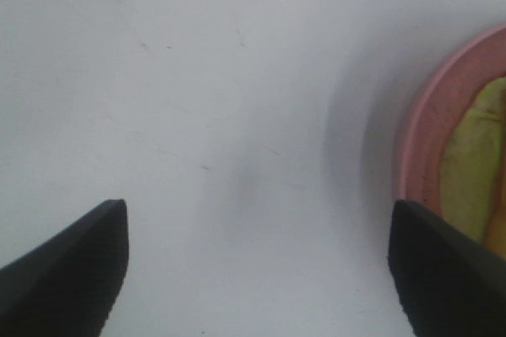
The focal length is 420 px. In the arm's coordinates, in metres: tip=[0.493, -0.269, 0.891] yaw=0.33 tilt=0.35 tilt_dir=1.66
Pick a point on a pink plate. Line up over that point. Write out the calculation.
Pink plate: pixel (501, 51)
Spot straight below the gripper: (235, 165)
Gap right in the image ≈ 0.165 m
Gap up in the image ≈ 0.072 m
Image right, in the arm's axes = (cos(yaw), sin(yaw)) = (cos(0.33), sin(0.33)) = (0.946, 0.324)
Image up, in the arm's axes = (-sin(yaw), cos(yaw)) = (-0.324, 0.946)
Move = gap right × image right + gap up × image up = 0.165 × (0.946, 0.324) + 0.072 × (-0.324, 0.946) = (0.133, 0.122) m
New position = tip + move = (0.493, -0.269) + (0.133, 0.122) = (0.626, -0.147) m
Length of the move = √(0.133² + 0.122²) = 0.180 m
Already lined up (within 0.02 m)? 0.180 ≥ 0.02, so no
